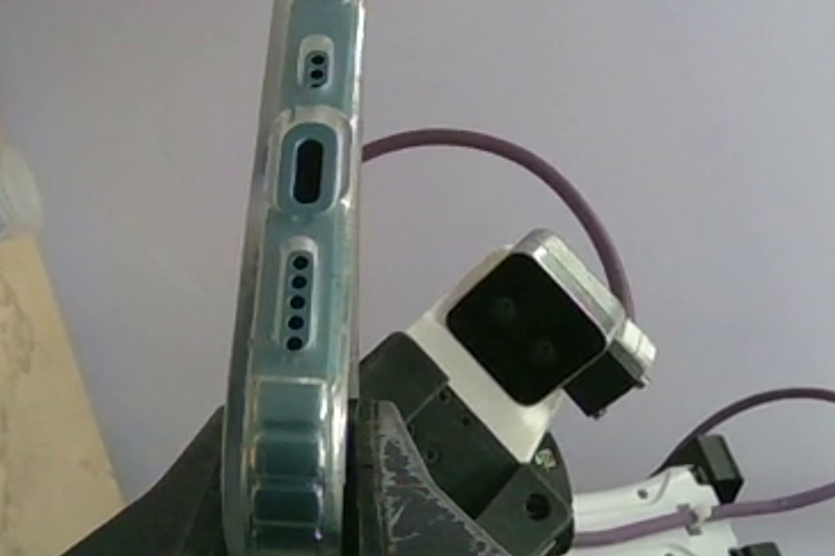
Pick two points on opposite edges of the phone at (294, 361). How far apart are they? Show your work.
True size ≈ 1.2 cm
Opposite edges: (232, 357), (356, 365)
Size in pixels = √((356 − 232)² + (365 − 357)²) = 124 px
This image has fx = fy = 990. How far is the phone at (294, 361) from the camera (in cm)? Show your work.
Depth = focal length × true size ÷ size in pixels = 990 × 1.2 ÷ 124 = 9.6 cm
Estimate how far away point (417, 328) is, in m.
0.317
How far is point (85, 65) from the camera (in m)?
0.823
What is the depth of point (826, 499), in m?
0.837
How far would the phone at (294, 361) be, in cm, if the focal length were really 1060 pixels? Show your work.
Depth = focal length × true size ÷ size in pixels = 1060 × 1.2 ÷ 124 = 10.3 cm
